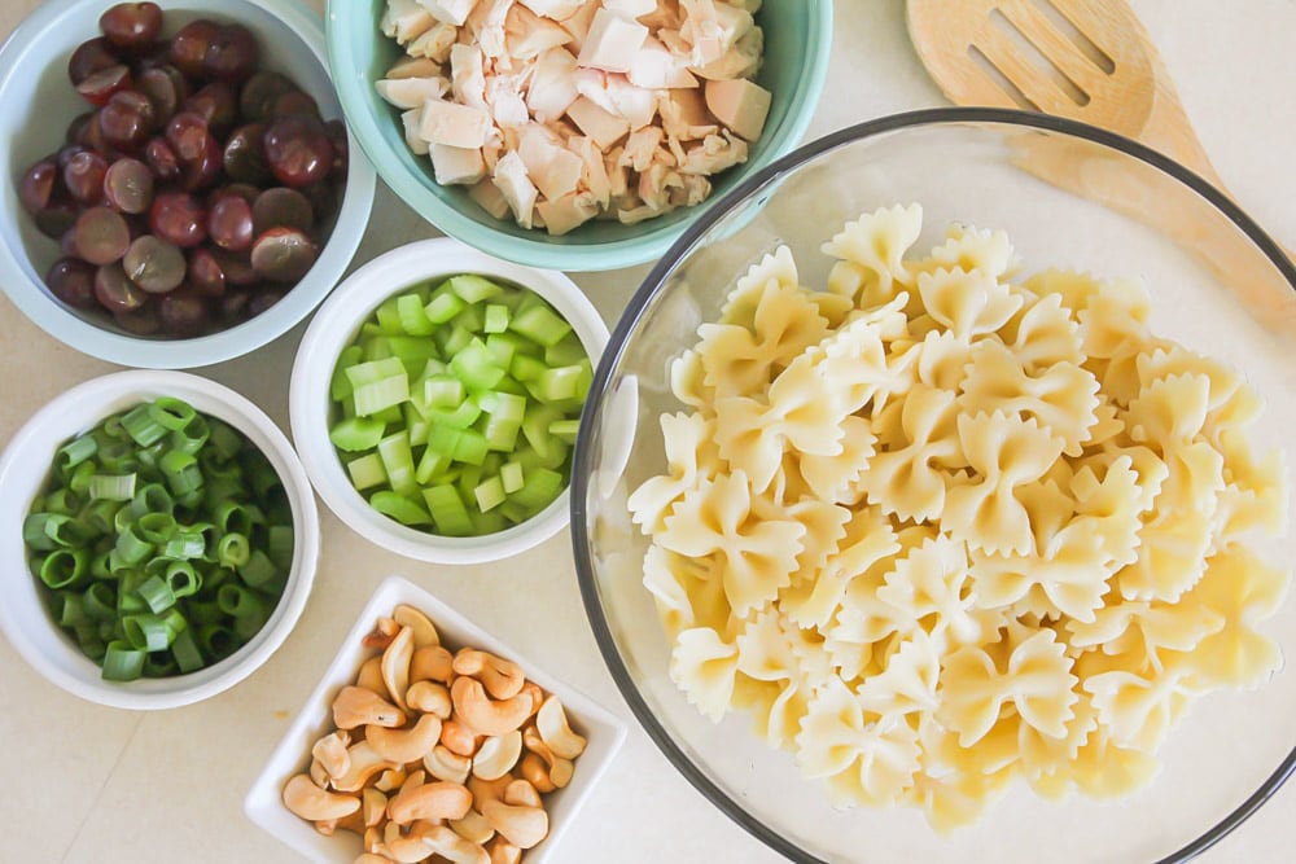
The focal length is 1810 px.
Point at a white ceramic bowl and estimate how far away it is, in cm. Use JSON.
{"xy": [345, 332], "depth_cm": 55.9}
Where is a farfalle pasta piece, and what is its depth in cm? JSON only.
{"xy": [998, 482], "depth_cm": 49.0}
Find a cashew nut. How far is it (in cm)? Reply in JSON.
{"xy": [429, 802], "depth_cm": 54.7}
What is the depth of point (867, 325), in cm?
49.3
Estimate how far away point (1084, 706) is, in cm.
49.2
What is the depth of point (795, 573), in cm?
49.9
